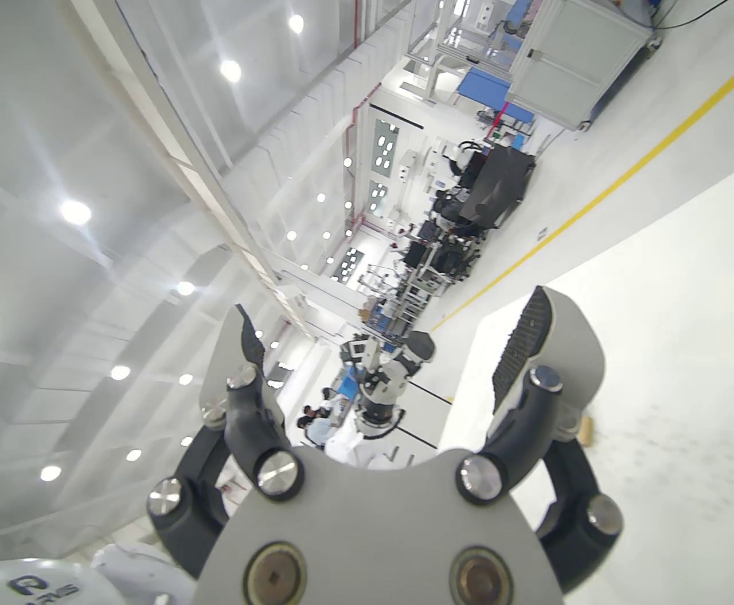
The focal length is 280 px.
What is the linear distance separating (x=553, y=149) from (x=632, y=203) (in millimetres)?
2561

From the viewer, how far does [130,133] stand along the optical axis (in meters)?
2.713

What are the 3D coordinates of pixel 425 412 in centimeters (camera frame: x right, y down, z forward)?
(45.8, 99.3, 221.7)

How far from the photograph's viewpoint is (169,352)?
14.151ft

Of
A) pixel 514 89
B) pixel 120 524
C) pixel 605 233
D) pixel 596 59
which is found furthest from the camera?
pixel 120 524

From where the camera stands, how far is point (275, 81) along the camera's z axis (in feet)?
12.969

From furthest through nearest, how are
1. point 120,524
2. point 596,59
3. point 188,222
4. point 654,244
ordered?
point 120,524 → point 188,222 → point 596,59 → point 654,244

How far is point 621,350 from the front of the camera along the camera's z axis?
1.027 feet

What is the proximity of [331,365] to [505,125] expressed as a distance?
6511 millimetres

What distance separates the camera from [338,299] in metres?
5.594

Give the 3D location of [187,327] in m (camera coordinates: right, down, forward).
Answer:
(-3.070, 0.621, 4.500)

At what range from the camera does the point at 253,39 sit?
330.1 cm

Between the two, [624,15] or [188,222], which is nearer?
[624,15]

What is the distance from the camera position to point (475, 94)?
557.6cm

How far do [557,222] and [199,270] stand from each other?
4.904 m

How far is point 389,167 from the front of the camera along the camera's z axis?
675.6cm

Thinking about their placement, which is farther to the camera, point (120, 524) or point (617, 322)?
point (120, 524)

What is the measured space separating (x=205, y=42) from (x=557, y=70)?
3650 mm

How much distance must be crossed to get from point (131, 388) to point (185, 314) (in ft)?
4.270

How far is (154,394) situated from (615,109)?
22.601 ft

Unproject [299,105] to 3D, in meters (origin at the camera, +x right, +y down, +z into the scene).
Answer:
(-1.113, -2.918, 4.220)

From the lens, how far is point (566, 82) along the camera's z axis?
92.12 inches

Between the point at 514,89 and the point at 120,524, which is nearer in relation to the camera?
the point at 514,89
